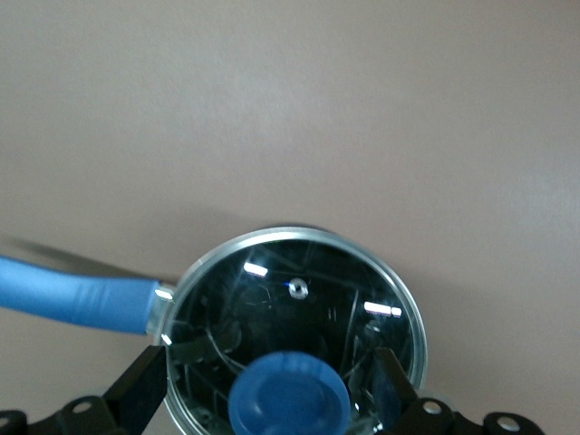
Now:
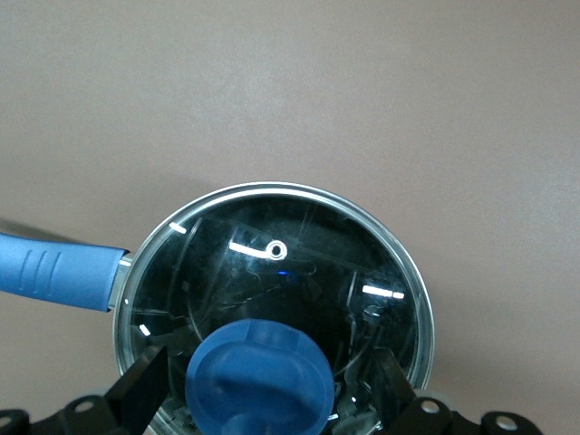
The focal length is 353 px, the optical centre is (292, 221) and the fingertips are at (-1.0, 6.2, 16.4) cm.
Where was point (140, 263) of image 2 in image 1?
[179, 298]
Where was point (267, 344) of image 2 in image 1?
[296, 373]
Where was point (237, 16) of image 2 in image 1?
[252, 62]
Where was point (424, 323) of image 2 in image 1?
[418, 337]
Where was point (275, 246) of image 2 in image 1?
[297, 285]
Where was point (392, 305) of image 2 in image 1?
[391, 321]
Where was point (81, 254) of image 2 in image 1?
[123, 286]
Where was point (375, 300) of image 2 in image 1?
[376, 316]
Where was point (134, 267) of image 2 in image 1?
[174, 302]
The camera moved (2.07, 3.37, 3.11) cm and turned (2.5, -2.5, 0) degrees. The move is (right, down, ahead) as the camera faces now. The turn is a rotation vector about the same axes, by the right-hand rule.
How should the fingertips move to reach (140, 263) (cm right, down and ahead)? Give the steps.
In image 1: (179, 298)
Lens distortion: small
Without the rotation = (179, 298) rotated by (-2.5, 2.5, 0) degrees = (195, 313)
Shift in x = 195 - 140 = 55 px
Pixels from centre = 195 - 292 = -97 px
Depth = (focal length * move right - pixels from centre * move ahead) / shift = (353 * 2.07 - (-97) * 3.11) / 55 = (730.71 - (-301.67)) / 55 = 1032.38 / 55 = 18.8 cm
Right of the camera = (x - centre x) * depth / focal length = (140 - 292) * 18.8 / 353 = -8.1 cm
Down from the camera = (y - centre y) * depth / focal length = (263 - 221) * 18.8 / 353 = 2.2 cm
From the fingertips = (right, down, depth) - fingertips = (-8.1, 2.2, 18.8) - (-1.0, 6.2, 16.4) = (-7.1, -4.0, 2.4) cm
Is that point where the fingertips would close? no
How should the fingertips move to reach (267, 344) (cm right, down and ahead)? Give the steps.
In image 1: (296, 373)
Lens distortion: small
Without the rotation = (296, 373) rotated by (-2.5, 2.5, 0) degrees = (312, 392)
Shift in y = 392 - 344 = 48 px
Pixels from centre = 392 - 221 = 171 px
Depth = (focal length * move down - pixels from centre * move ahead) / shift = (353 * 3.37 - 171 * 3.11) / 48 = (1189.61 - 531.81) / 48 = 657.8 / 48 = 13.7 cm
Right of the camera = (x - centre x) * depth / focal length = (267 - 292) * 13.7 / 353 = -1.0 cm
Down from the camera = (y - centre y) * depth / focal length = (344 - 221) * 13.7 / 353 = 4.8 cm
From the fingertips = (right, down, depth) - fingertips = (-1.0, 4.8, 13.7) - (-1.0, 6.2, 16.4) = (0.0, -1.4, -2.7) cm
Is that point where the fingertips would close? maybe
